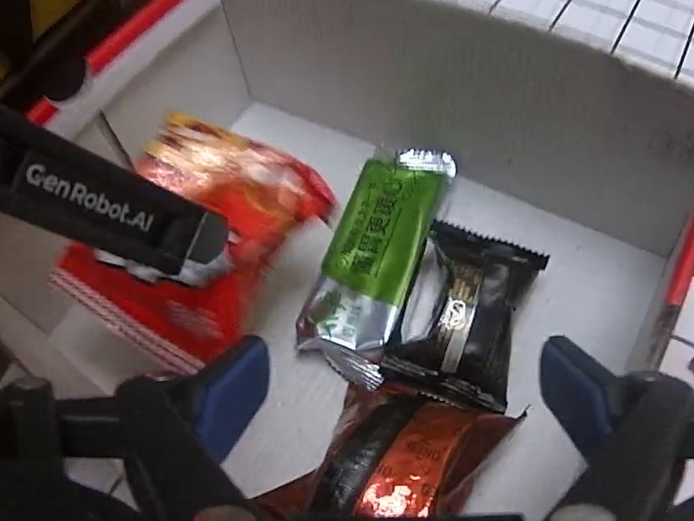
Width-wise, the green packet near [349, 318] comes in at 4 centimeters.
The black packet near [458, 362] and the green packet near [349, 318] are 5 centimeters apart.
